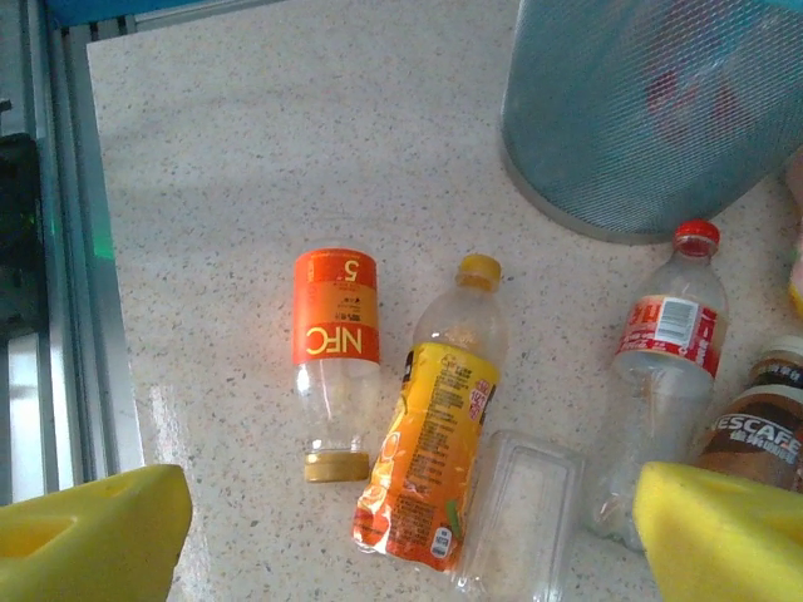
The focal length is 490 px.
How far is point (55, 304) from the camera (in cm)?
37.9
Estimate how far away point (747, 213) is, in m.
0.420
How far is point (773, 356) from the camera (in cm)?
33.5
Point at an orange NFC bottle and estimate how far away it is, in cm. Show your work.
Pixel: (336, 358)
Opposite edges: (331, 247), (342, 480)
Size in pixels = sqrt((342 - 331)^2 + (480 - 247)^2) = 233 px
Physical size: about 14.8 cm
Distance from the camera = focal length * physical size / size in pixels = 490 * 14.8 / 233 = 31.1 cm
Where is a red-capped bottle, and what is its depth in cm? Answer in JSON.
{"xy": [665, 358], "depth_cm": 30.4}
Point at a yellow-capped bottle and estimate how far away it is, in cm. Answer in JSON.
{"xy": [439, 433], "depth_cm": 28.3}
